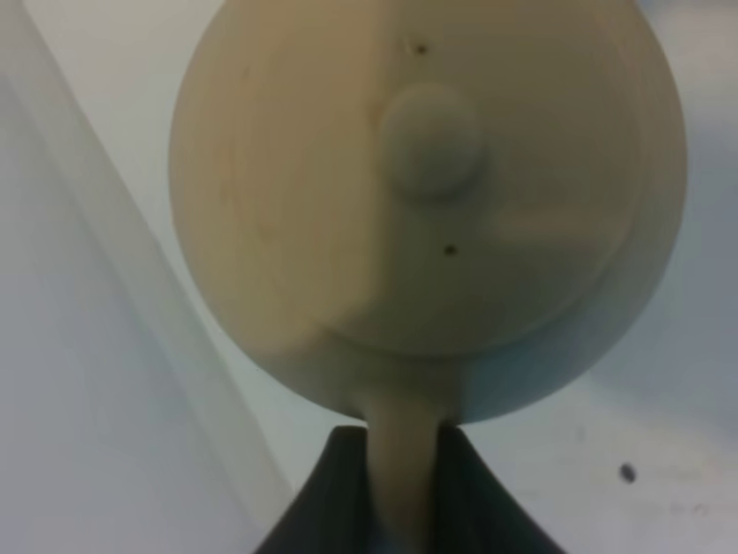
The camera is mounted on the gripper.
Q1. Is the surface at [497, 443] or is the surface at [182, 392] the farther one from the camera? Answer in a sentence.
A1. Between the surface at [497, 443] and the surface at [182, 392], the more distant from the lens is the surface at [182, 392].

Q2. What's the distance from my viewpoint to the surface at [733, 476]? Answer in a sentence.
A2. Relative to the camera, the surface at [733, 476] sits at a depth of 0.213 meters.

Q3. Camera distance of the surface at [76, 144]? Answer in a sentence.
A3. The range from the camera to the surface at [76, 144] is 0.361 meters.

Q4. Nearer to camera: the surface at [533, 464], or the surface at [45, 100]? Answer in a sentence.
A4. Comparing how far the surface at [533, 464] and the surface at [45, 100] are from the camera, the nearer is the surface at [533, 464].

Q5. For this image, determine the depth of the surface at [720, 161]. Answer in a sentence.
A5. From the look of it, the surface at [720, 161] is 0.174 meters from the camera.

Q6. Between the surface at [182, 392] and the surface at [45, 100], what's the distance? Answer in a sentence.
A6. The real-world distance between the surface at [182, 392] and the surface at [45, 100] is approximately 0.169 meters.

